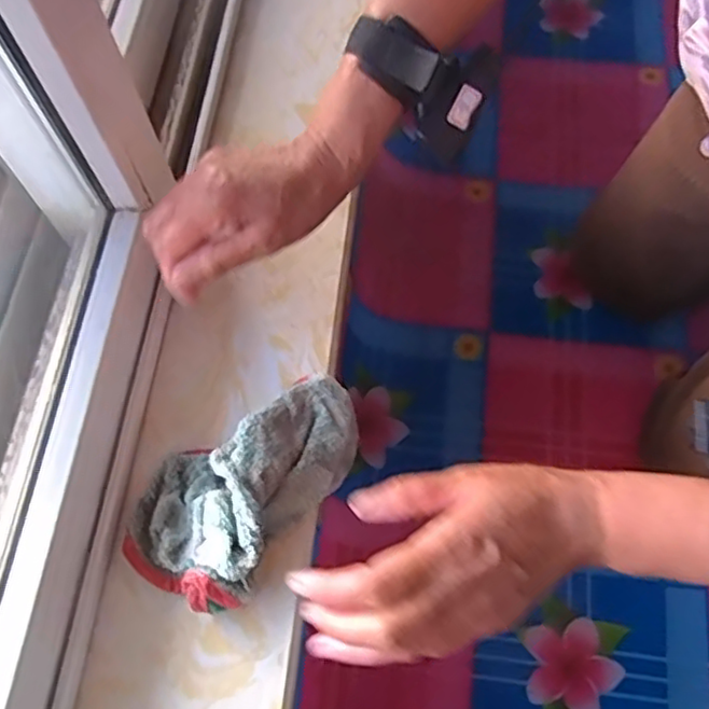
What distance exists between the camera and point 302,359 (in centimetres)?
49.8

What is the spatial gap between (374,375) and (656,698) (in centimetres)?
44.9

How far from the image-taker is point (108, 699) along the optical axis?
0.421 metres

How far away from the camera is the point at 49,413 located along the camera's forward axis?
1.425ft

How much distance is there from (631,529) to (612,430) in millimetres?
481

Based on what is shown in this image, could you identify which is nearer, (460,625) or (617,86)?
(460,625)

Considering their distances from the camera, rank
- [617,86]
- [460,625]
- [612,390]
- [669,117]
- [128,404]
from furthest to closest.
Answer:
1. [617,86]
2. [612,390]
3. [669,117]
4. [128,404]
5. [460,625]

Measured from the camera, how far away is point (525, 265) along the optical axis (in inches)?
35.75

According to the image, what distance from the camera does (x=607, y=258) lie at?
2.704 feet

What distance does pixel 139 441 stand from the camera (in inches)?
18.70

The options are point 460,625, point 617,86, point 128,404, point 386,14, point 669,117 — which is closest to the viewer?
point 460,625

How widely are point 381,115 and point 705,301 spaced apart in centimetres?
57.1

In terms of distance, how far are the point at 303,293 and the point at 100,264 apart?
0.146 m

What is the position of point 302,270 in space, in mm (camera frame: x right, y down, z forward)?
(-40, -64, 538)

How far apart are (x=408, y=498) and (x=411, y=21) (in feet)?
0.899

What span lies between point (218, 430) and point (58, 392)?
106mm

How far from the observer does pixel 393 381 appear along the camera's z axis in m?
0.835

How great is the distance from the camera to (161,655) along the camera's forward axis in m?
0.431

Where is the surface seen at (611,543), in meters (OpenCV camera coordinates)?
(0.135, 0.099, 0.361)

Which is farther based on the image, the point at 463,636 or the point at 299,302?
the point at 299,302

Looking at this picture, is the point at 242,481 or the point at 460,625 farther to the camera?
the point at 242,481

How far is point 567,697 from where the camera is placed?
0.694 metres

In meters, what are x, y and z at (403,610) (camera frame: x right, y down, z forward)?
(0.024, 0.126, 0.340)
